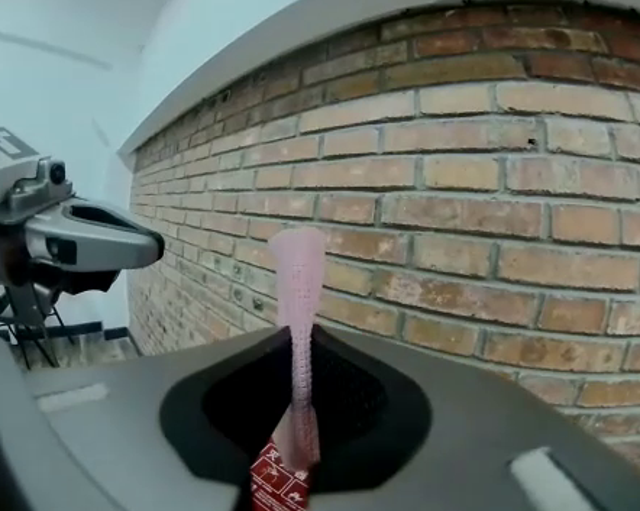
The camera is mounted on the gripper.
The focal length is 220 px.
(1) distance from the pink cloth at (300, 294) to pixel (365, 219)?
Solution: ~27.2 centimetres
(2) Determine whether the pink cloth at (300, 294) is positioned farther from the camera than pixel (174, 151).
Solution: No
(3) How far does pixel (482, 267) lie from the point of view of this shot?
Solution: ~26.7 centimetres
(4) How much distance separates the camera from pixel (254, 262)?
Solution: ~50.2 centimetres
(5) Depth of pixel (132, 193) from the viewer?
Solution: ~121.3 centimetres
(6) Camera distance of pixel (500, 298)?
Solution: ~25.7 centimetres
(7) distance camera pixel (365, 219)
Solution: ~35.2 centimetres
